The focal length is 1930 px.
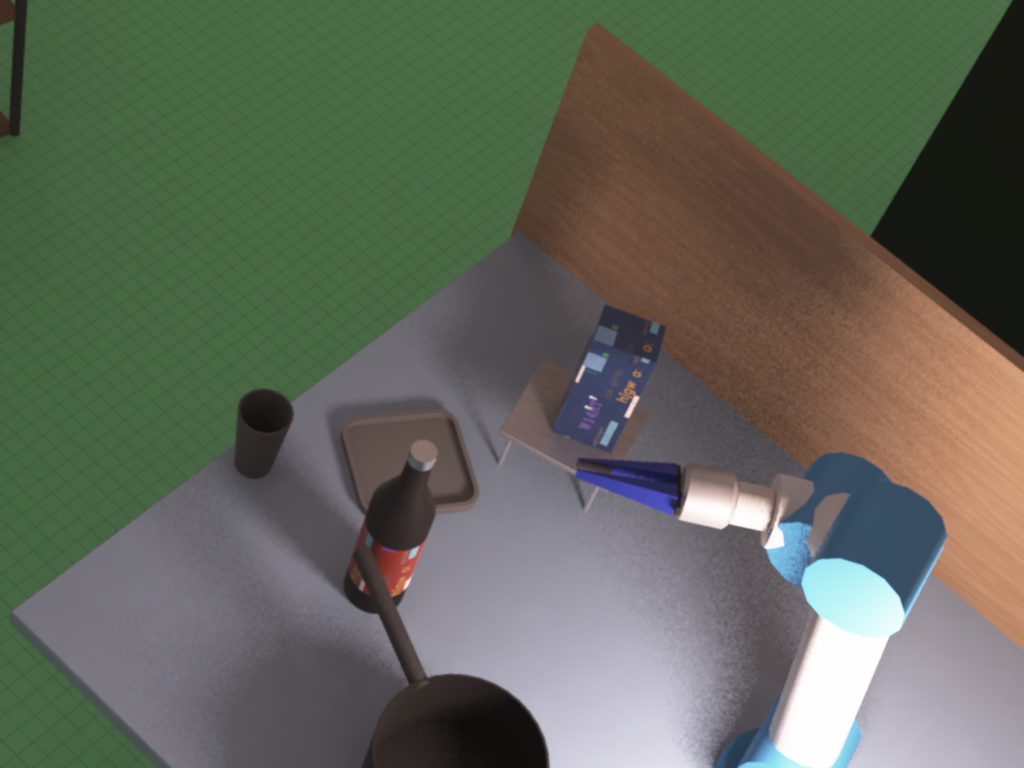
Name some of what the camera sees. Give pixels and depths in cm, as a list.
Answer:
- tray [390, 446]: 247.9 cm
- bottle [395, 528]: 218.4 cm

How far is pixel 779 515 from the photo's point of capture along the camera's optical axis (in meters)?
2.076

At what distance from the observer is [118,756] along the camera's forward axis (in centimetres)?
296.6

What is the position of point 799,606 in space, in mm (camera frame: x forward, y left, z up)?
(2491, -371, -287)

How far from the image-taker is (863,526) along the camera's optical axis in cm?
191.7

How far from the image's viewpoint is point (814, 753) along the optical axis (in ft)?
7.079

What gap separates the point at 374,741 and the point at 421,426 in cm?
52.4

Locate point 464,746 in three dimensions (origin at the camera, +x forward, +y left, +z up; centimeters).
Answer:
(225.5, 5.6, -42.4)

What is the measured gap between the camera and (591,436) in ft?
8.009

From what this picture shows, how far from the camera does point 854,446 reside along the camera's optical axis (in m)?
2.541

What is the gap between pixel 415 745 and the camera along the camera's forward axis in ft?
7.351

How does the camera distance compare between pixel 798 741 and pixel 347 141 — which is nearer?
pixel 798 741

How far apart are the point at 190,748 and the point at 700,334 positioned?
35.43 inches

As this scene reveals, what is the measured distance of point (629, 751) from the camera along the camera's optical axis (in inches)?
90.88

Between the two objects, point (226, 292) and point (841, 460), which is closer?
point (841, 460)

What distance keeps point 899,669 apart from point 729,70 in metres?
2.046

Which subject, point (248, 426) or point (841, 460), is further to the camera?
point (248, 426)

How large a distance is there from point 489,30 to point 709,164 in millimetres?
1768
